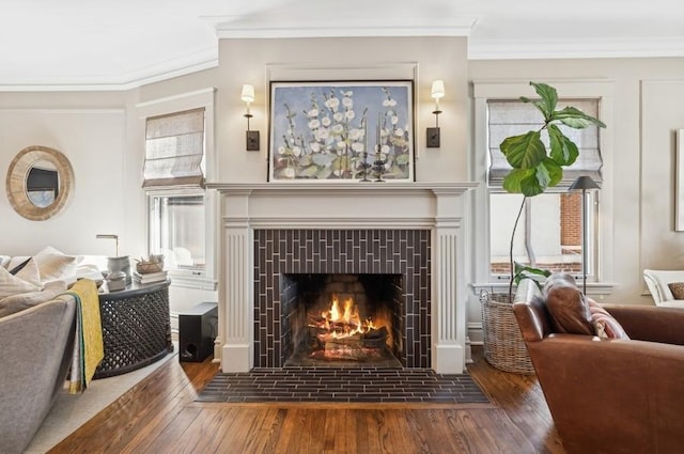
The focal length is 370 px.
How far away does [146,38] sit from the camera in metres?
3.25

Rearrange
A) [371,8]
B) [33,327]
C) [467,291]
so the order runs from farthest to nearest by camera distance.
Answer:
[467,291] → [371,8] → [33,327]

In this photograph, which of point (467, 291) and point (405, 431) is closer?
point (405, 431)

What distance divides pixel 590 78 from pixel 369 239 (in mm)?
2551

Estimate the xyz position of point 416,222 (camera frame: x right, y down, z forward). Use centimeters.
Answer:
(57, -3, 280)

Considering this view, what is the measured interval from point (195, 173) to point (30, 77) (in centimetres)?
228

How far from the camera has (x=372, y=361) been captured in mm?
2967

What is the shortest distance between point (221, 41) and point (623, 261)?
399 centimetres

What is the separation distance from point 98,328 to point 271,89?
6.96ft

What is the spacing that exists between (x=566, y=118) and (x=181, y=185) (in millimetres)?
3344

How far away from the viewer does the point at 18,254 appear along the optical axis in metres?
4.09

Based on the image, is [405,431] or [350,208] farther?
[350,208]

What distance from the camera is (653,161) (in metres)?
3.34

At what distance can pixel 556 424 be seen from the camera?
181 centimetres

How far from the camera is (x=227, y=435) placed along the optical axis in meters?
2.01

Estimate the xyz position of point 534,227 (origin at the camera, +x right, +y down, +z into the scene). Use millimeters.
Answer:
(1816, 0, 3469)

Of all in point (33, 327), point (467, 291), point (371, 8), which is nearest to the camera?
point (33, 327)

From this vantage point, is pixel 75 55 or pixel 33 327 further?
pixel 75 55

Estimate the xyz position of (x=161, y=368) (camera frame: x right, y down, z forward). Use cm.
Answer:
(-143, 112, 293)

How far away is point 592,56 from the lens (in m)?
3.34

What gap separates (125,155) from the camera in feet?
12.9

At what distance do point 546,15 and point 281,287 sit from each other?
2980 millimetres

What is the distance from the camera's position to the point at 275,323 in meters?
2.85
